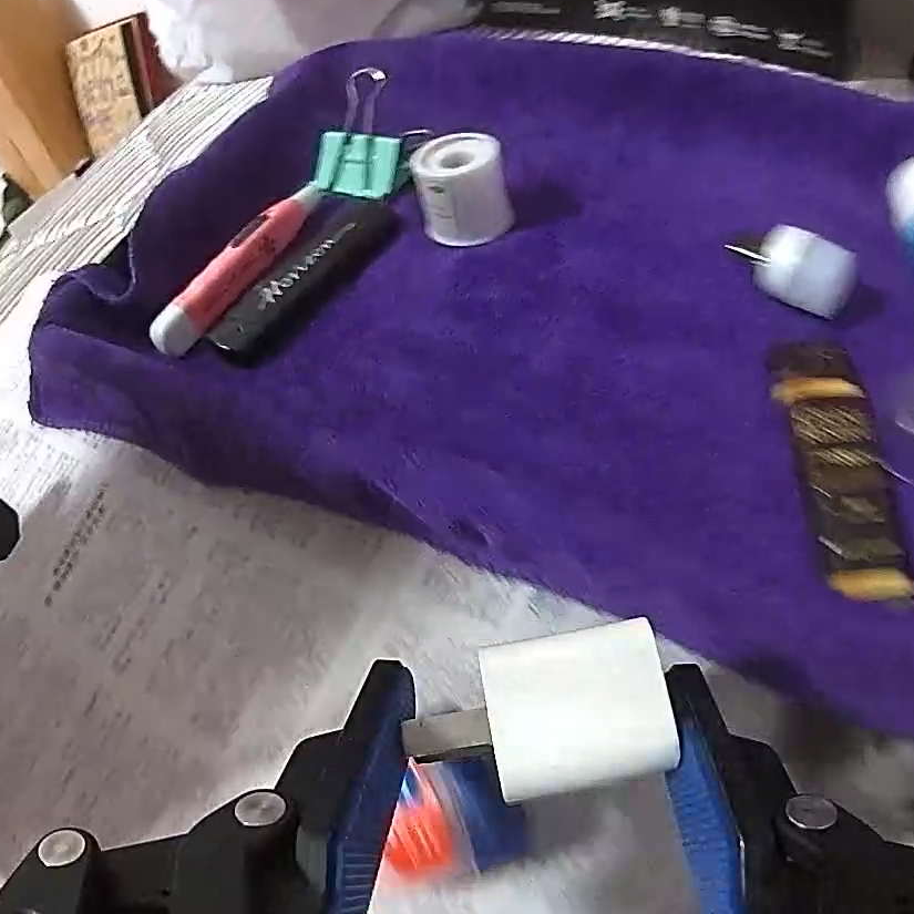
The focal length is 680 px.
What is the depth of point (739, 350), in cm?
18.8
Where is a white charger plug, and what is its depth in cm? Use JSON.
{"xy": [578, 721], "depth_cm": 10.0}
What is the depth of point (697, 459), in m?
0.173
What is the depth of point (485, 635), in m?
0.164
